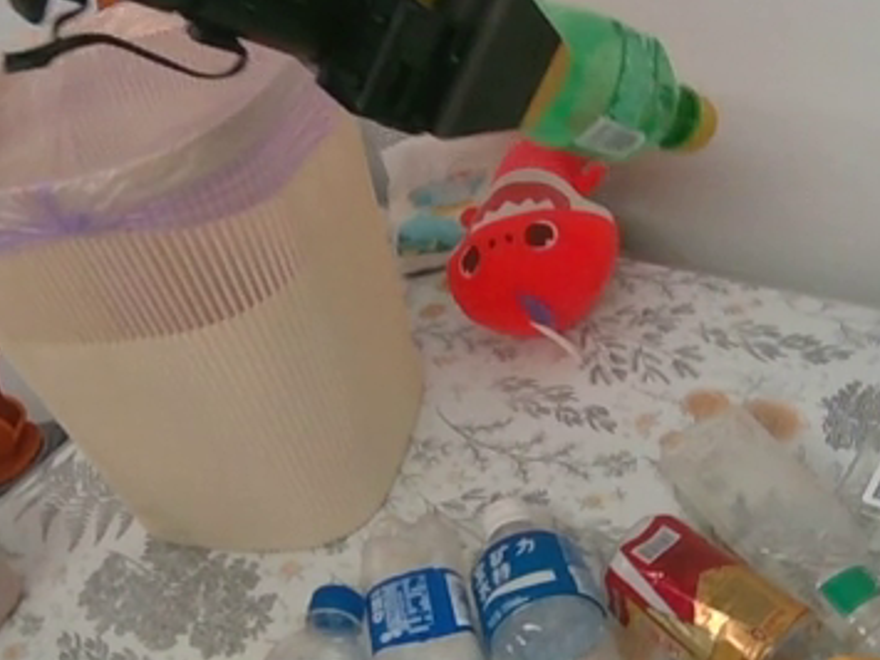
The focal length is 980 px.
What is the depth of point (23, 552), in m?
0.725
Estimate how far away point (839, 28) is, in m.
0.623
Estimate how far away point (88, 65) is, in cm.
67.0
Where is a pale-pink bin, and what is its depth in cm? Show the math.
Pixel: (194, 331)
Edges: (48, 402), (362, 144)
Size in pixels = √((362 − 48)² + (402 − 144)²) = 406 px
Actual size ≈ 23.8 cm
Distance = focal length × actual size / size in pixels = 980 × 23.8 / 406 = 57.4 cm
